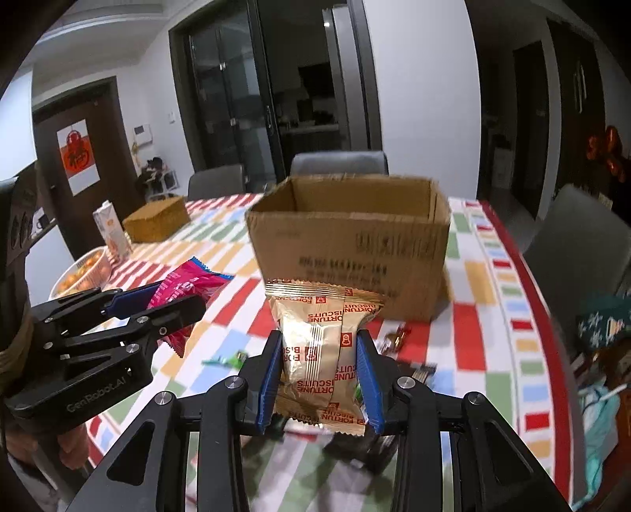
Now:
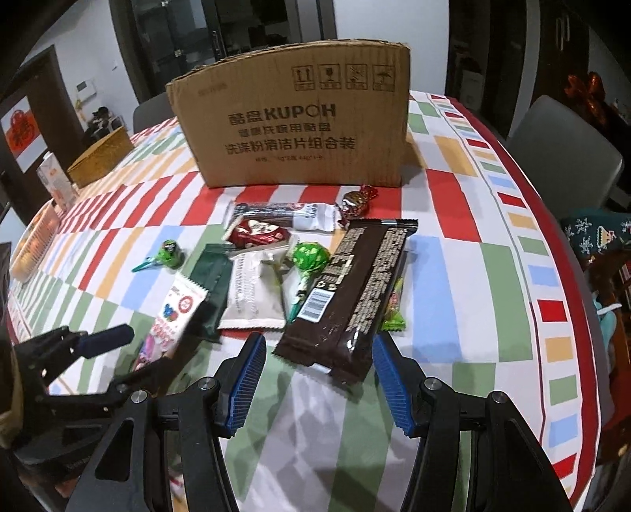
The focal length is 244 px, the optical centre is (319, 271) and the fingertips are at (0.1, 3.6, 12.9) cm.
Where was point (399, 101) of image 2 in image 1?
[436, 264]
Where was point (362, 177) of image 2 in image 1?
[401, 318]
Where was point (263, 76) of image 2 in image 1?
[332, 235]
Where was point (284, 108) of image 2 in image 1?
[346, 262]
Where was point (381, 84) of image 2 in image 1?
[424, 255]
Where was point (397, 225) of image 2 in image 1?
[421, 368]
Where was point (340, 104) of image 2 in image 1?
[391, 267]
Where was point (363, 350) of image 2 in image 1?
[381, 443]
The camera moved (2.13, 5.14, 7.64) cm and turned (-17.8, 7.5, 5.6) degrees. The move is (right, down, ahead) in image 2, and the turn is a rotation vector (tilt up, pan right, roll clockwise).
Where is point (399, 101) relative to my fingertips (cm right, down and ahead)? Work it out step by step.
Same point in image 1: (436, 264)
Lens distortion: too large to triangulate
Estimated depth ≈ 15.5 cm
Right of the camera ≈ 6.5 cm
Down from the camera ≈ -13.9 cm
From the fingertips = (right, down, depth) − fingertips = (6.5, -13.9, 15.5) − (0.1, 3.6, 12.9) = (6.4, -17.5, 2.6) cm
Between the fingers? no
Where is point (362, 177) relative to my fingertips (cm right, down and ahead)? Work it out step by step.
Same point in image 1: (401, 318)
Lens distortion: too large to triangulate
Estimated depth ≈ 23.3 cm
Right of the camera ≈ 4.4 cm
Down from the camera ≈ -9.6 cm
From the fingertips = (right, down, depth) − fingertips = (4.4, -9.6, 23.3) − (0.1, 3.6, 12.9) = (4.3, -13.2, 10.4) cm
Between the fingers? no
